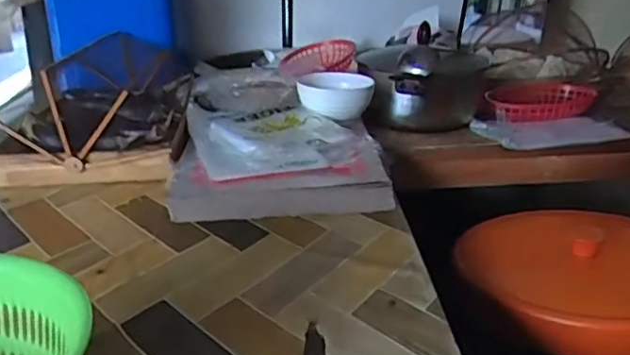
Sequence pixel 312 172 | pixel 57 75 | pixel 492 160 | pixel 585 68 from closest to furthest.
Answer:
1. pixel 312 172
2. pixel 492 160
3. pixel 57 75
4. pixel 585 68

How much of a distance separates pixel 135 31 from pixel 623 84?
3.311 ft

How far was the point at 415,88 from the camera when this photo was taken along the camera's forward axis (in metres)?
0.970

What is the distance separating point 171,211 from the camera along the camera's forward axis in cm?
72.5

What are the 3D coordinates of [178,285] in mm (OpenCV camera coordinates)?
(-134, 106, 593)

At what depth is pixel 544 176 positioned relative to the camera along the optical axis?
99.1cm

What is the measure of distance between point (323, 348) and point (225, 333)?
0.088 metres

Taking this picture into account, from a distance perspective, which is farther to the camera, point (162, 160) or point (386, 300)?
point (162, 160)

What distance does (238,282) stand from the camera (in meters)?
0.599

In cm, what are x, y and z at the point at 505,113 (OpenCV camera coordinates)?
(32.6, -10.9, 102.2)

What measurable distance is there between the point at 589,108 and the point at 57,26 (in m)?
1.002

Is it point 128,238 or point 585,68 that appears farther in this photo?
point 585,68

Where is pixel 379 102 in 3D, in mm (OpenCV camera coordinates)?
(108, -125, 998)

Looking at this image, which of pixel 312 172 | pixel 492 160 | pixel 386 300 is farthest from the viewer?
pixel 492 160

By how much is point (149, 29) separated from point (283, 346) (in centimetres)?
79.7

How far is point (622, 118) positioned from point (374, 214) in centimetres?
60.1

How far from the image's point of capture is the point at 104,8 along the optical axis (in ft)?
3.597

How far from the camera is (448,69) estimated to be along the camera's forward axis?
0.963 metres

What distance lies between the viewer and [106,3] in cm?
109.1

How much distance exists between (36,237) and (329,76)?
525 mm

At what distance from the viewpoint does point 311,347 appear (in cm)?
50.8

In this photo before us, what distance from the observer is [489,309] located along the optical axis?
2.320 feet

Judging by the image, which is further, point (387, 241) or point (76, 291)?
point (387, 241)
